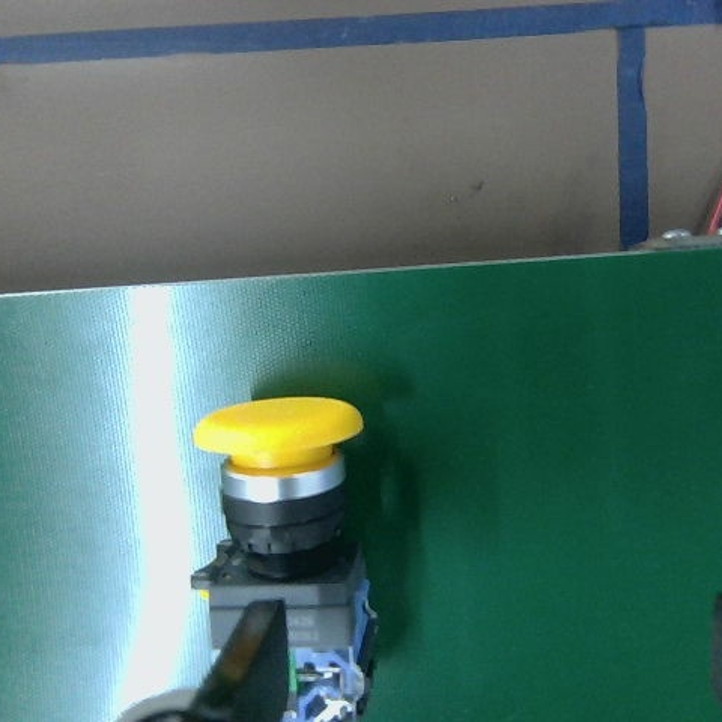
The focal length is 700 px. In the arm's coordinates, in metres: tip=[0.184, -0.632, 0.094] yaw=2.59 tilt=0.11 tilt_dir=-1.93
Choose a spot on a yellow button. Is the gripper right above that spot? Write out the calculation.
Yellow button: at (271, 435)
Spot straight below the gripper: (490, 573)
Gap right in the picture ~ -0.051 m
Gap up in the picture ~ 0.041 m
Picture right, in the arm's axes = (cos(yaw), sin(yaw)) = (cos(2.59), sin(2.59)) = (-0.852, 0.524)
Picture up, in the arm's axes = (-sin(yaw), cos(yaw)) = (-0.524, -0.852)
Move = gap right * picture right + gap up * picture up = -0.051 * (-0.852, 0.524) + 0.041 * (-0.524, -0.852) = (0.022, -0.062) m
New position = tip + move = (0.184, -0.632) + (0.022, -0.062) = (0.206, -0.694) m
Distance to move = sqrt(0.022**2 + (-0.062)**2) = 0.066 m
Lined up (within 0.02 m)? 0.066 >= 0.02, so no
